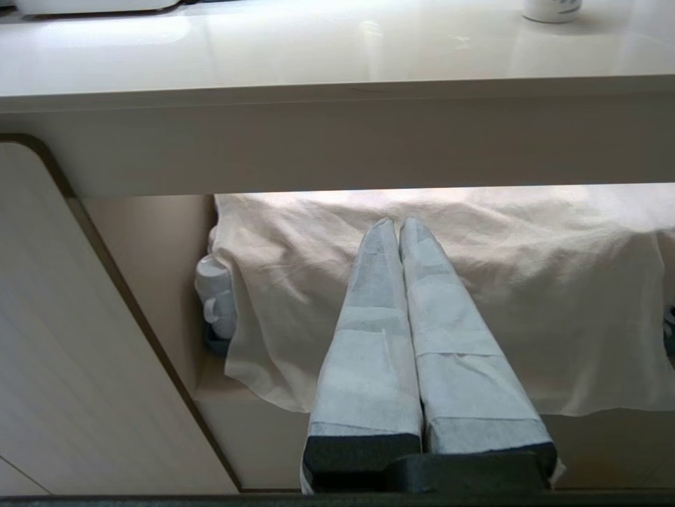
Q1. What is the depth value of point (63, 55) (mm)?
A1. 460 mm

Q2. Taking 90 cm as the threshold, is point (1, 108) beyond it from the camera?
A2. no

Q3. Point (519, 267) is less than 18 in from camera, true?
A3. no

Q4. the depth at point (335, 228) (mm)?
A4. 706 mm

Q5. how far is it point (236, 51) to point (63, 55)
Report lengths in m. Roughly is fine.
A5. 0.17 m

